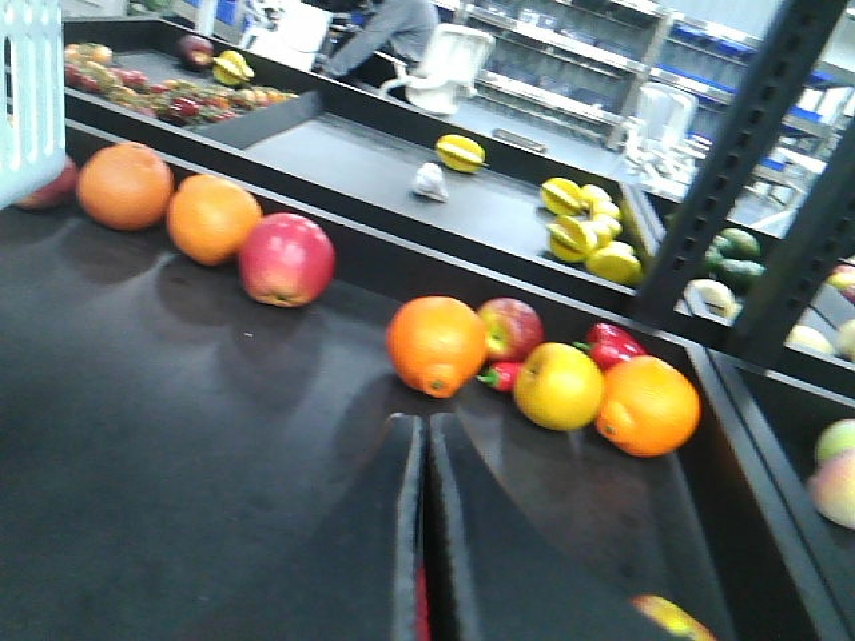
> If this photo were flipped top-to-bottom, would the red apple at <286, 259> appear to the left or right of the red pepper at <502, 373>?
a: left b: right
a: left
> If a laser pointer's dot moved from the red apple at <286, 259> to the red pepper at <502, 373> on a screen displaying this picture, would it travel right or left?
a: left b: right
b: right
